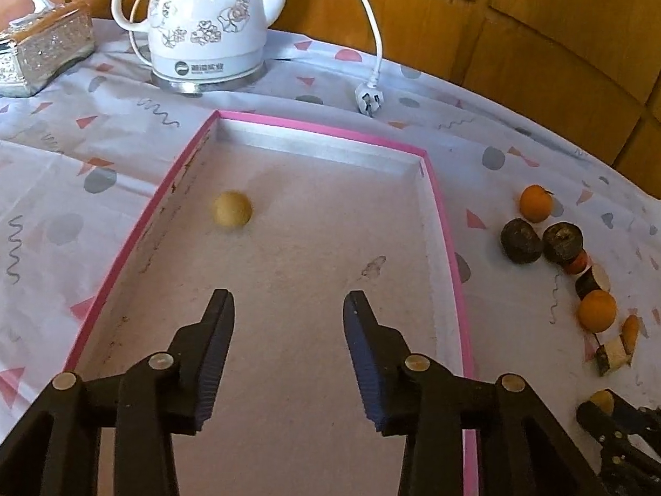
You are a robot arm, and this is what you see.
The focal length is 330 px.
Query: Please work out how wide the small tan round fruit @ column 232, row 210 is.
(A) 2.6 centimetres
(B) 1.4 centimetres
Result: A
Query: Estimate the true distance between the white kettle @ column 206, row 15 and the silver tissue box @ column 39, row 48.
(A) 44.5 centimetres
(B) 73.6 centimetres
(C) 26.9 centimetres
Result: C
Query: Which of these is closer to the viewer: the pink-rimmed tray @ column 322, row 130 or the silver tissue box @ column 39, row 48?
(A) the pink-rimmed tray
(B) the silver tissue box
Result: A
